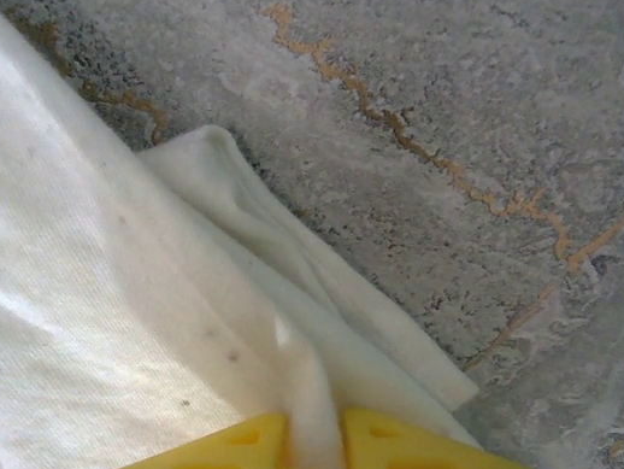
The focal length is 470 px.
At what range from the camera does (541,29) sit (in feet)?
0.267

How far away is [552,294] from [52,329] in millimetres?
94

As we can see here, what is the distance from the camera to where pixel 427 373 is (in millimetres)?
93

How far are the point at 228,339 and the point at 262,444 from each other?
0.71 inches

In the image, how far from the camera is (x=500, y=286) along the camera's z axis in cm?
9.2

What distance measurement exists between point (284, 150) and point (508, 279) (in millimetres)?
50

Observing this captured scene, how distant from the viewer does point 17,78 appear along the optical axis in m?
0.071

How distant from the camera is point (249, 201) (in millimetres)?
86

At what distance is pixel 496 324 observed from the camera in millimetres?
94

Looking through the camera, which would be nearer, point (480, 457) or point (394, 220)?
point (480, 457)

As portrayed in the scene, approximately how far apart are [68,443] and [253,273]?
5.1cm

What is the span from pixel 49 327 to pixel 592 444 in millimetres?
111

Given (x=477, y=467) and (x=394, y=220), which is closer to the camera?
(x=477, y=467)

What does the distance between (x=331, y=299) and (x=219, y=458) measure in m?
0.034

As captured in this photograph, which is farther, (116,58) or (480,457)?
(116,58)

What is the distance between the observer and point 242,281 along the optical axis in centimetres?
7.7

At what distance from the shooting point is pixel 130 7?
0.291 ft

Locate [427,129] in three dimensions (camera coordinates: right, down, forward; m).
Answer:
(0.021, -0.019, 0.087)

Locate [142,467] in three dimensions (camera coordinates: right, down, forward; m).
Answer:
(-0.025, 0.034, 0.068)

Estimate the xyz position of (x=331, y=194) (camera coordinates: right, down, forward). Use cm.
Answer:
(0.4, -0.8, 9.2)

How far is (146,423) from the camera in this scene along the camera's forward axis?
8.7cm
